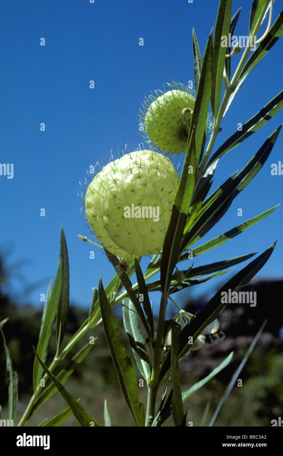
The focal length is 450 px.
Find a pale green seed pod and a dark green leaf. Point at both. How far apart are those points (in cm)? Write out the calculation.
Pale green seed pod: at (132, 204), depth ~ 24.9 cm
Dark green leaf: at (177, 217), depth ~ 25.9 cm
Gap across the image ~ 2.7 cm
Depth gap = 25.9 - 24.9 = 1.0 cm
Distance = sqrt(gap across the image**2 + depth gap**2) = sqrt(2.7**2 + 1.0**2) = 2.9 cm
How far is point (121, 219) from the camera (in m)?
0.248
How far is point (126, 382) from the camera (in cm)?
29.1
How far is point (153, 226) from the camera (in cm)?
25.5
